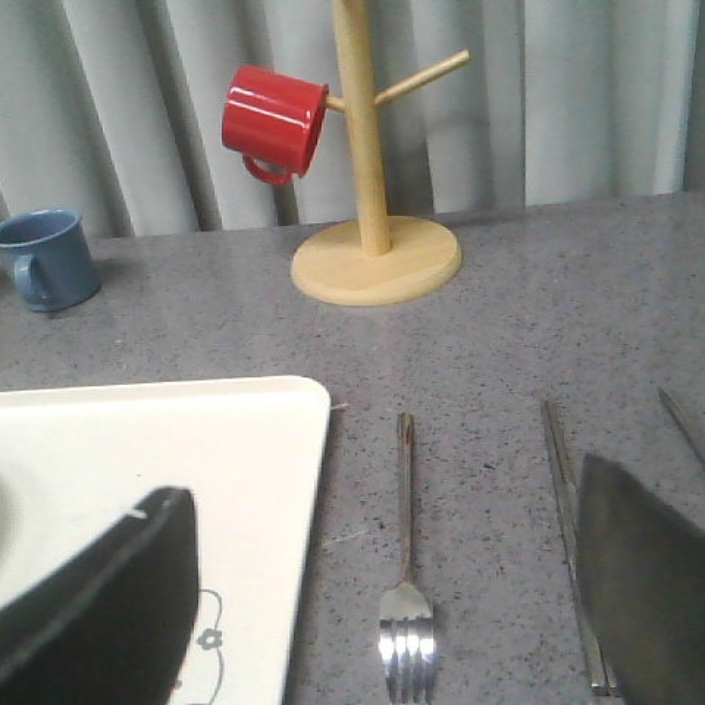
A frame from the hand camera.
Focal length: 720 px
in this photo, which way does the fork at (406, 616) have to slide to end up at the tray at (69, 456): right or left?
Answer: left
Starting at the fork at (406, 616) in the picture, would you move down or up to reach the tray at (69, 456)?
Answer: up
